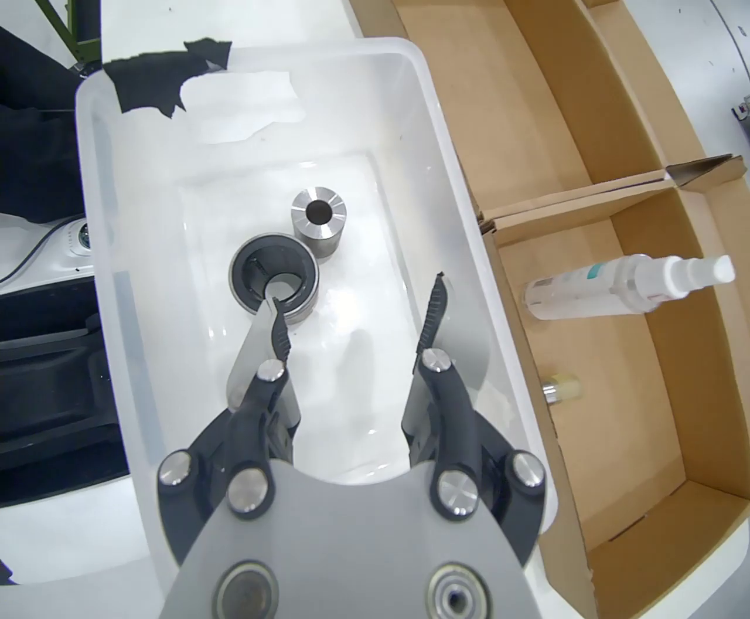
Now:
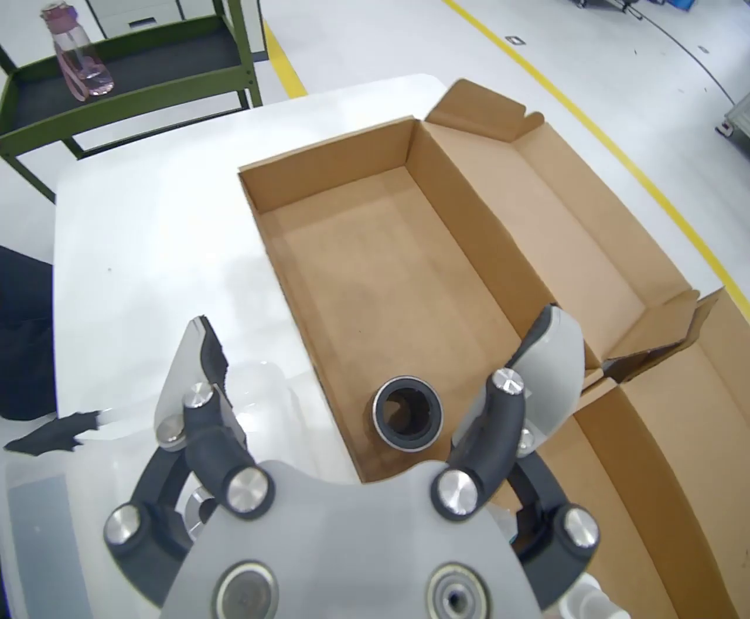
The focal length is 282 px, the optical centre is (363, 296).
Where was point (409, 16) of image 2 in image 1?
out of view
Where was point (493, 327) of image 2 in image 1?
[563, 147]
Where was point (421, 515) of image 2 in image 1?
on the gripper
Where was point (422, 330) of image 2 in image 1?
[503, 131]
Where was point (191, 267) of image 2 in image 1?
[269, 18]
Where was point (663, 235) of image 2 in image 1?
hidden
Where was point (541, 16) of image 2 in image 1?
out of view
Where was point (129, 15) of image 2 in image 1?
out of view
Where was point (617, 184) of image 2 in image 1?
hidden
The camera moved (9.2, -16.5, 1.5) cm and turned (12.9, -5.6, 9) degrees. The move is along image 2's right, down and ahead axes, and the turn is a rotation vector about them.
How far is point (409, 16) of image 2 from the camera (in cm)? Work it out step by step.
Match in image 1: out of view, so can't triangulate
Depth by eye ≈ 177.4 cm
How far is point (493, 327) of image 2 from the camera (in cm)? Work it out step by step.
Match in image 1: (563, 147)
Lens distortion: too large to triangulate
Depth by eye ≈ 29.1 cm
